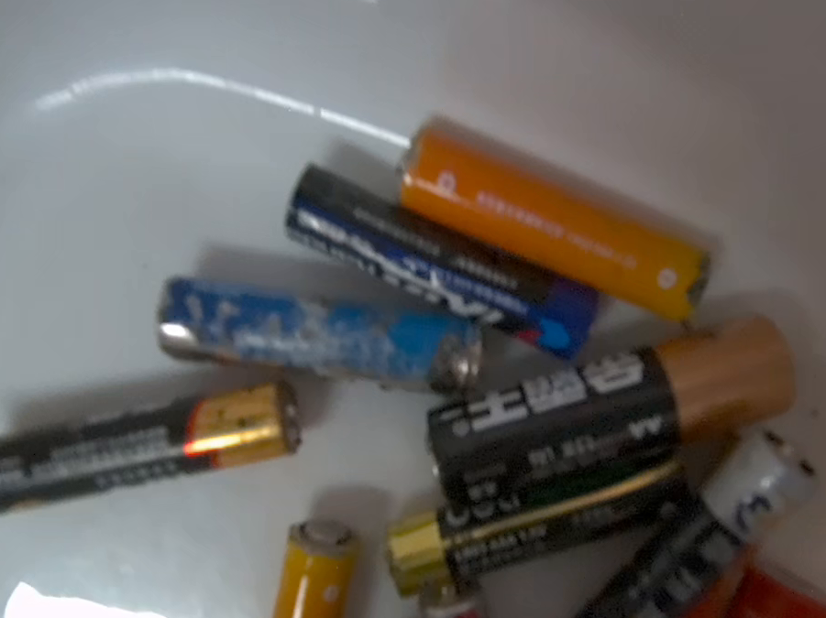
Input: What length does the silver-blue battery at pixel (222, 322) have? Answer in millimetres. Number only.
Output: 44
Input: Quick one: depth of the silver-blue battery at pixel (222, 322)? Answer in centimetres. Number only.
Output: 8.3
